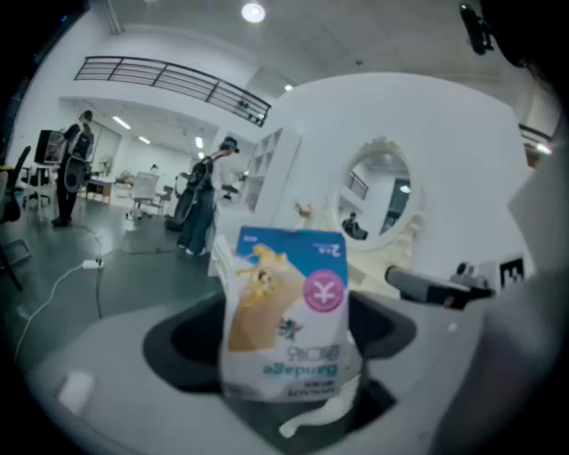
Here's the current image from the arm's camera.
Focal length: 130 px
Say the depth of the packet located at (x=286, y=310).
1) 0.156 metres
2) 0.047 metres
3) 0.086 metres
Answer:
3
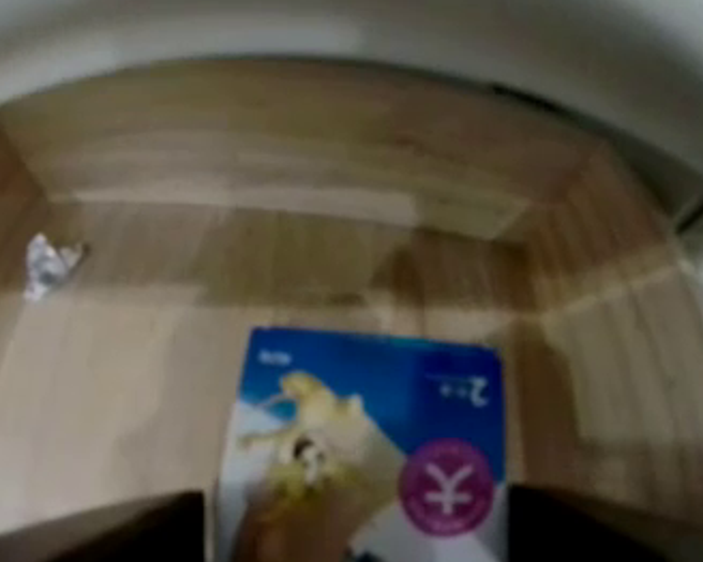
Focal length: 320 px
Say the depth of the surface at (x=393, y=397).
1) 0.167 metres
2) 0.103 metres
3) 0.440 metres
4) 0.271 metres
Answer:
2
